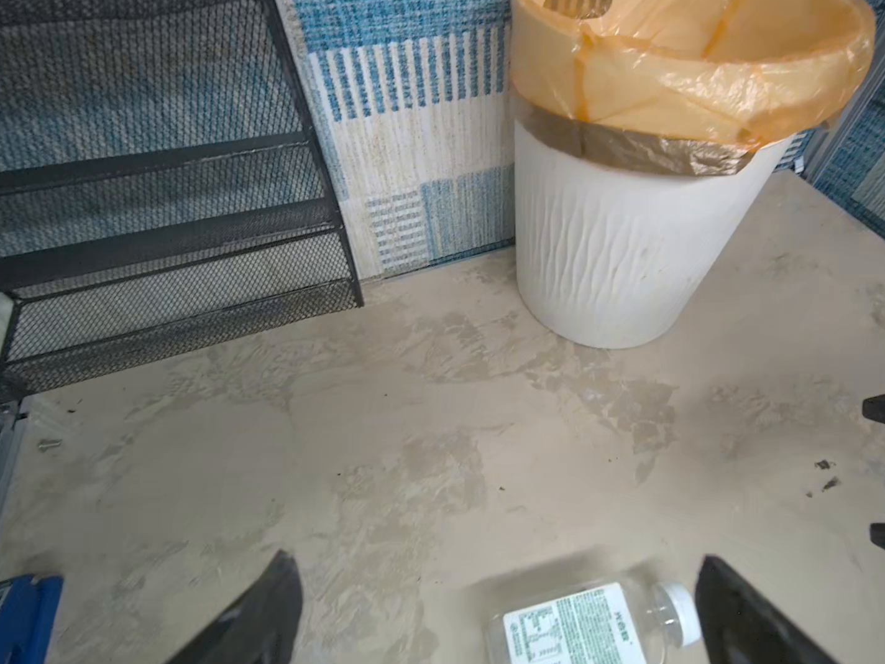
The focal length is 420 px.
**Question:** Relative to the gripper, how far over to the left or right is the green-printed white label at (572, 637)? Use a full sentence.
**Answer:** The off-center distance of the green-printed white label at (572, 637) from the gripper centerline is 2.2 inches to the right.

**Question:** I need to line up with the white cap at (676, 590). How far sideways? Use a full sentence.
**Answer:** The left-right offset of the white cap at (676, 590) with respect to the end effector is 5.5 inches to the right.

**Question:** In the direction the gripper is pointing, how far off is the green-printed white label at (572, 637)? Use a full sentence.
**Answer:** Depth-wise, along the approach, the green-printed white label at (572, 637) lies in front of the fingers by 4.5 inches.

